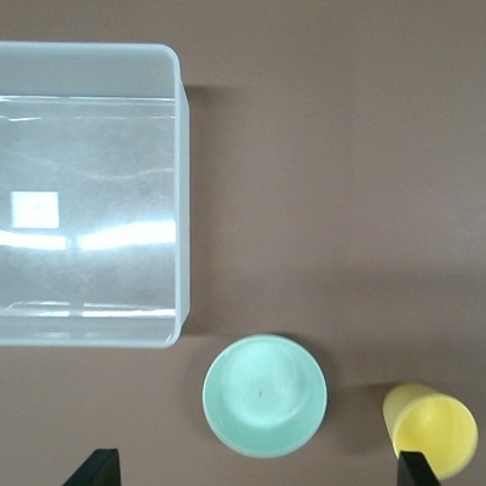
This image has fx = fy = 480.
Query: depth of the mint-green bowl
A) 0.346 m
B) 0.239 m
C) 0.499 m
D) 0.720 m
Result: C)
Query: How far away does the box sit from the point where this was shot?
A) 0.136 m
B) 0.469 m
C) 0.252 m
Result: B)
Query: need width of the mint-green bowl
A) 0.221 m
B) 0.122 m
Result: B)
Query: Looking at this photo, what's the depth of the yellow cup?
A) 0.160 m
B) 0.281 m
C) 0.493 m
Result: C)
